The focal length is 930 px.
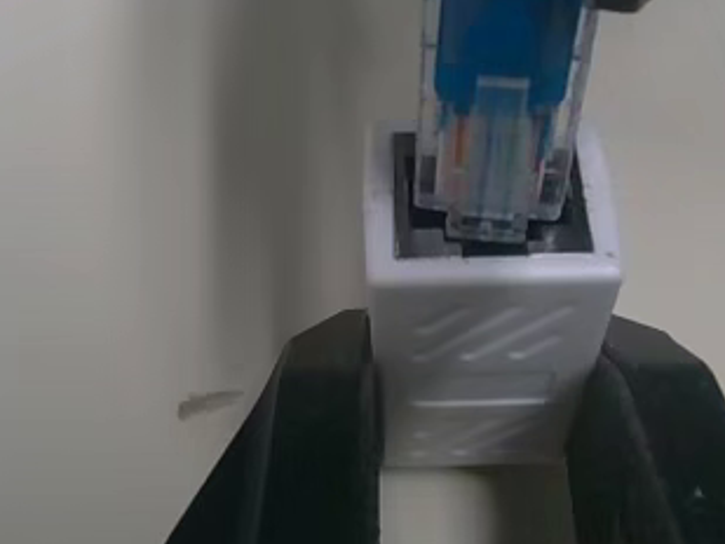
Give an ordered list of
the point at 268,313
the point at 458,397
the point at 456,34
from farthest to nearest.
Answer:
1. the point at 268,313
2. the point at 458,397
3. the point at 456,34

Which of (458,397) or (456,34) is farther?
(458,397)

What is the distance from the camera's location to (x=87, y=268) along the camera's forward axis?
4.61 inches

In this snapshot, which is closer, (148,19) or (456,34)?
(456,34)

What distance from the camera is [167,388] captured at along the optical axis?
0.108 metres

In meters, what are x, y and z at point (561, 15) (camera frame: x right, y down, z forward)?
(0.014, -0.018, 0.064)

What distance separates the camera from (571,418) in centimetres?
8.9

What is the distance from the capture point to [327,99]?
0.137m

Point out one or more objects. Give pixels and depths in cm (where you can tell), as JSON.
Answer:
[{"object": "white coupler", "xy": [486, 331], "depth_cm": 7.9}, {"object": "clear plug", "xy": [491, 146]}]

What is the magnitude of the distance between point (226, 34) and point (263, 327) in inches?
2.17

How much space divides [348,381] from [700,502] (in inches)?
1.15

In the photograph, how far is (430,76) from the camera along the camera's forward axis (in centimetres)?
6.8

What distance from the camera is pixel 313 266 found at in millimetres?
118

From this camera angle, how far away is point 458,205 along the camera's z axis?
2.92 inches

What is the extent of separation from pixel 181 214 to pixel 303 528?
66 mm

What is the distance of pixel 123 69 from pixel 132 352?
0.049 m

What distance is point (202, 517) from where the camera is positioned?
6.8cm

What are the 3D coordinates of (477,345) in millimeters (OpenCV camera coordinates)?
(10, 6, 80)
